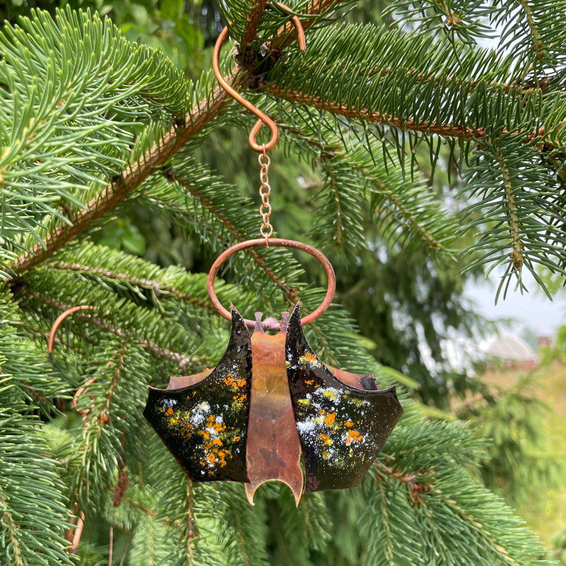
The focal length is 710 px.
How broad is the bat wing at (x=334, y=418)?
A. 0.8 inches
B. 0.4 inches
C. 3.4 inches
D. 1.7 inches
D
What would you say the width of the copper ring is?
A. 2.2 inches
B. 0.8 inches
C. 1.3 inches
A
What's the biggest dimension of the copper hanging bat ornament at (x=273, y=386)?
A. 7.6 inches
B. 4.3 inches
A
How wide is the copper s-hook at (x=243, y=100) from the gripper's point of view?
A. 3.1 inches
B. 1.5 inches
B
Give the true size of the bat wing at (x=334, y=418) along its longest axis.
A. 5.1 inches
B. 1.6 inches
C. 2.9 inches
D. 0.9 inches
C
Estimate the camera's range to the copper ring.
A. 6.9 inches
B. 21.4 inches
C. 12.2 inches
C
